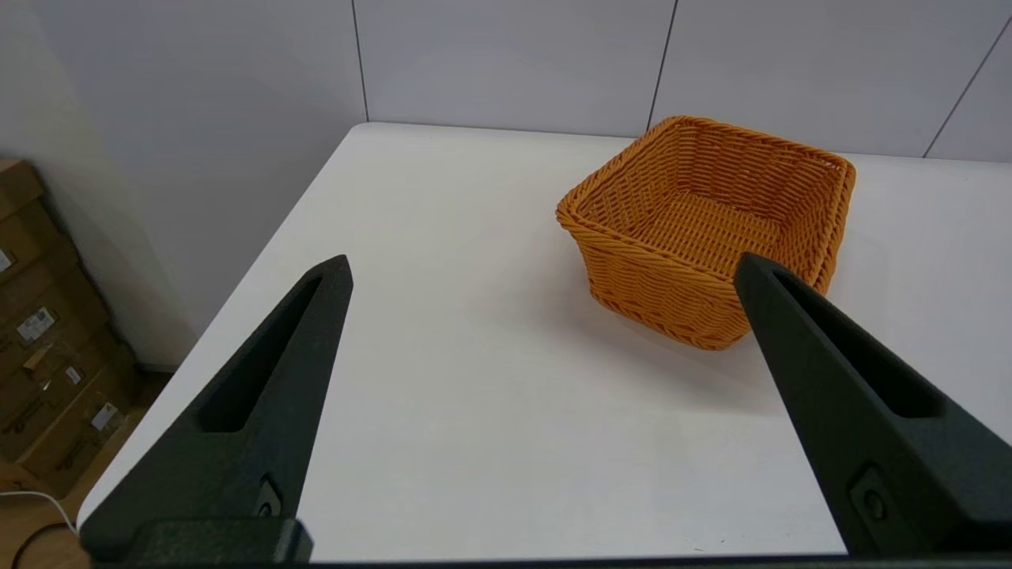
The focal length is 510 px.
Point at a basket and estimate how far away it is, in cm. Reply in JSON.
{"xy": [706, 224], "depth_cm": 54.9}
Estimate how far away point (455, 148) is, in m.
0.657
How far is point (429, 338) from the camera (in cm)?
39.8
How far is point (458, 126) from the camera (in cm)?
71.7
